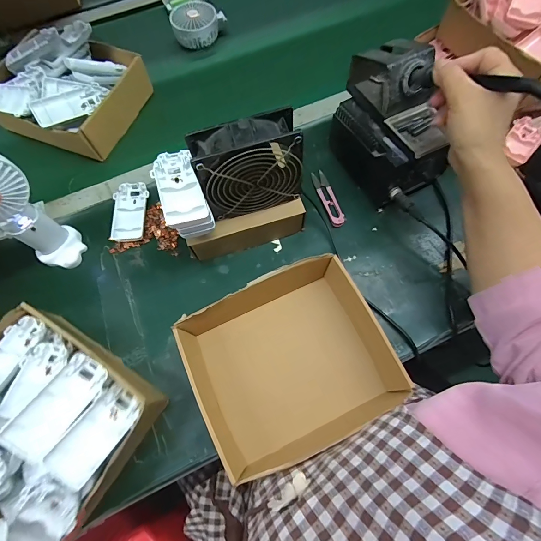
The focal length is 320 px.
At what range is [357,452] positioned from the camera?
276 mm

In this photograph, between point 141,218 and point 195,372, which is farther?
point 141,218

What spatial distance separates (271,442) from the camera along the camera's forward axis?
387 millimetres

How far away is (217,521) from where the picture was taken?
444 mm

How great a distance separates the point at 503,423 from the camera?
0.230 metres

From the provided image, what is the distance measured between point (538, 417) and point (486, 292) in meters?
0.175

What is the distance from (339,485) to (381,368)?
174 millimetres

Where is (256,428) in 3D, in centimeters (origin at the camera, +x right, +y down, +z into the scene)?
(-1.7, 19.4, 39.7)

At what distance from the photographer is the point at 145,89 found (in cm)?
57.4

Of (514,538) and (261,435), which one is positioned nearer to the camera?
(514,538)

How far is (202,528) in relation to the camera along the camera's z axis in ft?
1.499

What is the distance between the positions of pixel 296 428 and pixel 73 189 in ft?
1.628

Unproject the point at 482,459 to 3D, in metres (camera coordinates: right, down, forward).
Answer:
(0.150, 0.134, 0.228)

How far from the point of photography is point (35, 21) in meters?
0.667

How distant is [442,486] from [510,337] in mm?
200

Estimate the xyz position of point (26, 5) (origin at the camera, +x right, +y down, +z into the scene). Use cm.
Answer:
(-48.8, -53.0, 64.5)

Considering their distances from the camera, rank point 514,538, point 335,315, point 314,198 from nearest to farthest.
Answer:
point 514,538, point 335,315, point 314,198

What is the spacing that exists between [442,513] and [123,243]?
1.522 feet

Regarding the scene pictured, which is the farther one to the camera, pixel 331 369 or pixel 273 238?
pixel 273 238

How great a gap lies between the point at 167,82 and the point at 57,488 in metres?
0.648

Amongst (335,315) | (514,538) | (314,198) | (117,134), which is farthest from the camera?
(117,134)

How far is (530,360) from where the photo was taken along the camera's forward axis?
31.4 cm

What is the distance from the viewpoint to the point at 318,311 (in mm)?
443
